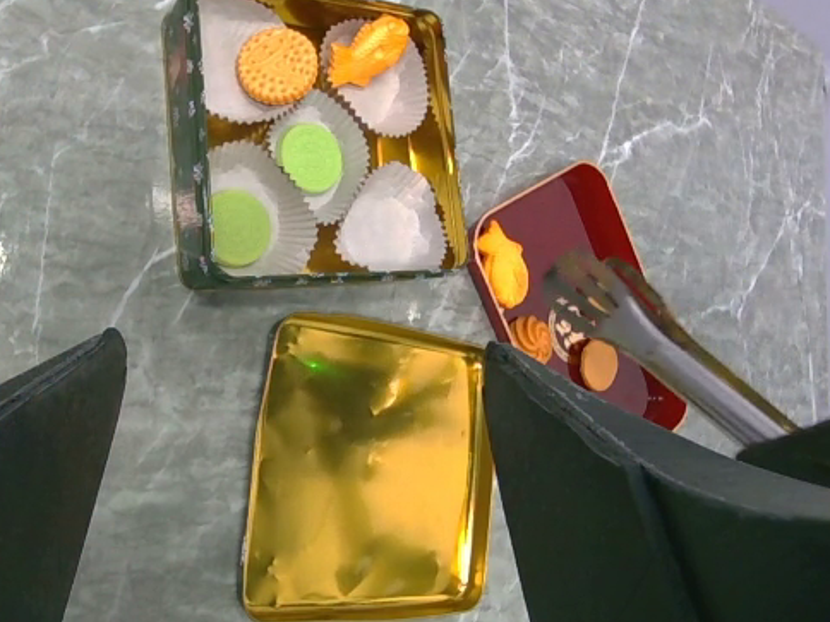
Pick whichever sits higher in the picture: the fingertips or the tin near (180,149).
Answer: The tin near (180,149) is higher in the picture.
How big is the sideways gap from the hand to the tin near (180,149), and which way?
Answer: From here, 7.8 centimetres to the left.
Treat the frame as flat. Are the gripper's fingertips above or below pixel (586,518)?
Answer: The gripper's fingertips appear above pixel (586,518) in the frame.
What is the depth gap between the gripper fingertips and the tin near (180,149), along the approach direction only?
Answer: The tin near (180,149) is 20.4 centimetres ahead.
